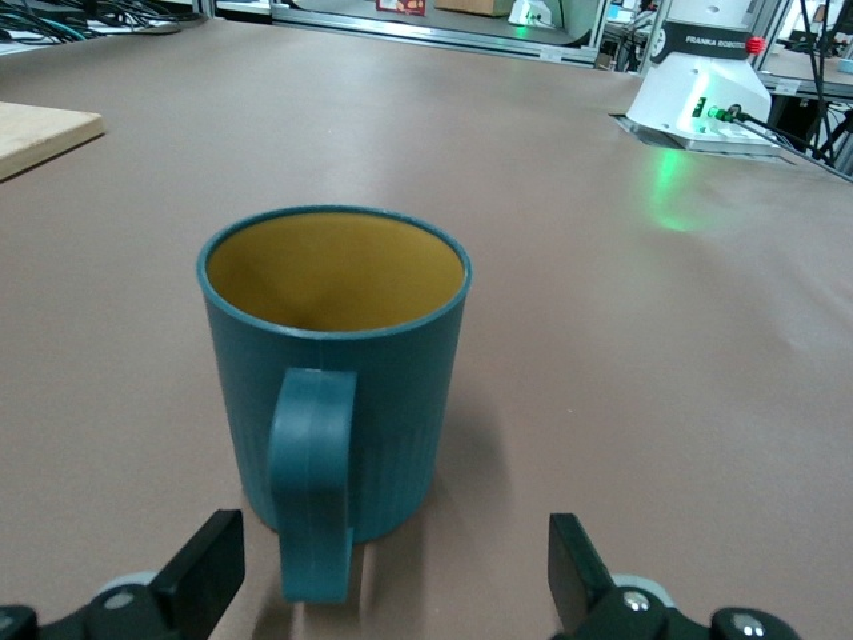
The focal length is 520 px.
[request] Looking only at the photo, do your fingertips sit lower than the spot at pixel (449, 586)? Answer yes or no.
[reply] No
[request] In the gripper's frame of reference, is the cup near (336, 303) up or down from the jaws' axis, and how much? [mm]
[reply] 67 mm up
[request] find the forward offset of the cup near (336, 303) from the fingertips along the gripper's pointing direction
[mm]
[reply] 46 mm
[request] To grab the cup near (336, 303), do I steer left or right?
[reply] Left
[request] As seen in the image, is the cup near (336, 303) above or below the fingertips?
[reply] Above
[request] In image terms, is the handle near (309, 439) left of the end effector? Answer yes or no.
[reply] Yes
